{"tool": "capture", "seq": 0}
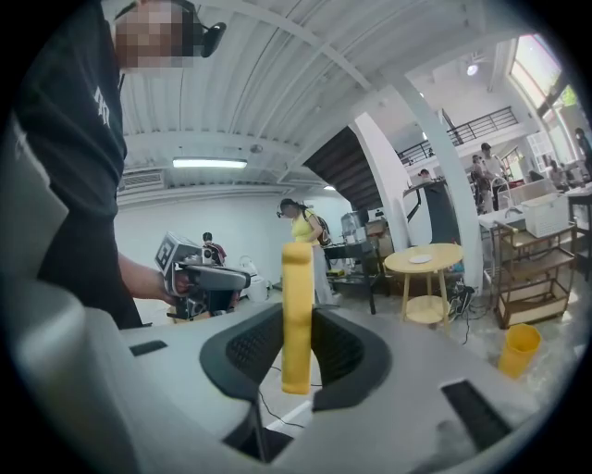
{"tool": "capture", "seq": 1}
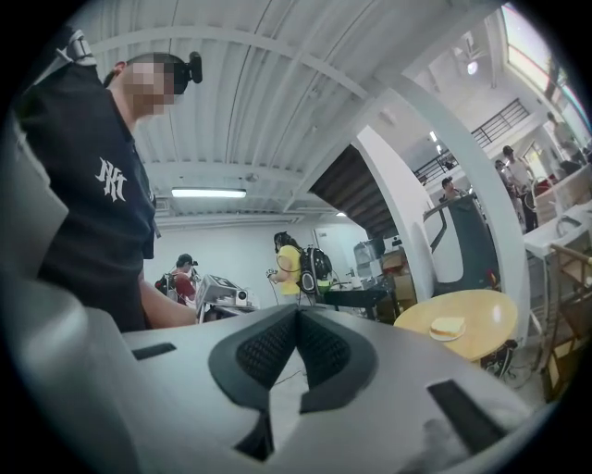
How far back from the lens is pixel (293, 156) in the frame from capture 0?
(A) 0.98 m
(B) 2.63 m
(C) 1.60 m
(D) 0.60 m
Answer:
B
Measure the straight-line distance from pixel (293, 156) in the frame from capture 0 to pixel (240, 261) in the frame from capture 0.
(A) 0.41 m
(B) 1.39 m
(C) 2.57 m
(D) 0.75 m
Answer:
C
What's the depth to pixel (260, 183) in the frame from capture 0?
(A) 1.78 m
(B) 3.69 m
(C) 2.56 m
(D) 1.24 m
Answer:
B
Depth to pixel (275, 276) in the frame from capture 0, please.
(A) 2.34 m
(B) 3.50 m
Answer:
B
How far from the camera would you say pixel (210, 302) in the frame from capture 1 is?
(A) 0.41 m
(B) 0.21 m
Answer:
B
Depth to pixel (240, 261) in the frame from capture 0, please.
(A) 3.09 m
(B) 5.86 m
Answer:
A
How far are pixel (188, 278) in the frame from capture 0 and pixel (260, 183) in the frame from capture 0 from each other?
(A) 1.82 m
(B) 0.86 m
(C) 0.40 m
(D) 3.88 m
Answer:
D
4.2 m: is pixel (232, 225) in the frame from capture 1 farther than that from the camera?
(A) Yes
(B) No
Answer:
B
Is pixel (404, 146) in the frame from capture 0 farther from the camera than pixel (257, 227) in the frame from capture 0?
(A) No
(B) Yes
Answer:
B
